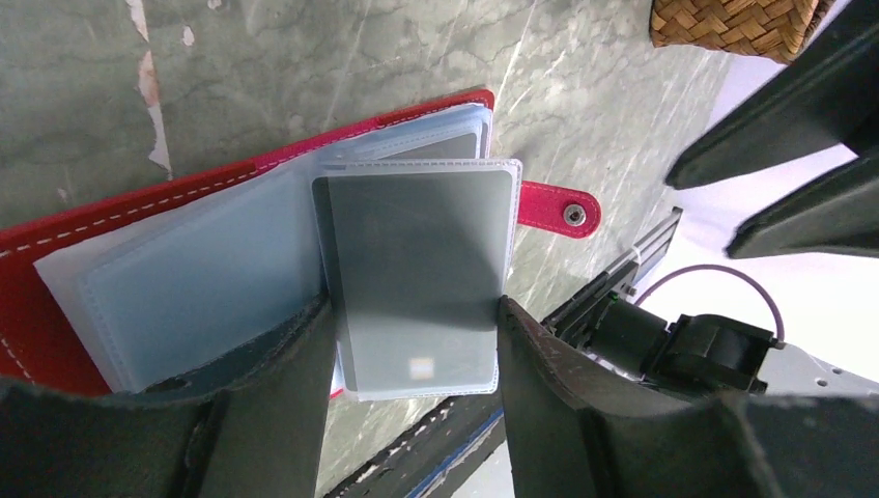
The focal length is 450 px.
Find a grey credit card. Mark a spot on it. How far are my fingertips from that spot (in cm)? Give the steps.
Where the fingertips would meet: pixel (419, 304), depth: about 14.9 cm
Grey credit card: pixel (415, 270), depth: about 13.5 cm
Ahead = object depth - fingertip depth = 13.5 - 14.9 = -1.4 cm
Right of the fingertips: about -0.1 cm
Down from the fingertips: about -1.2 cm
Distance = sqrt(ahead^2 + right^2 + down^2) = sqrt((-1.4)^2 + (-0.1)^2 + (-1.2)^2) = 1.8 cm
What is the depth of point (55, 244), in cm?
8.5
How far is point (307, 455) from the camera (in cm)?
10.9
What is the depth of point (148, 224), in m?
0.096
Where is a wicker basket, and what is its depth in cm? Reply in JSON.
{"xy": [737, 25], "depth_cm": 24.0}
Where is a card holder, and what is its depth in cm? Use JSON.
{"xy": [105, 222], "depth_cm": 9.1}
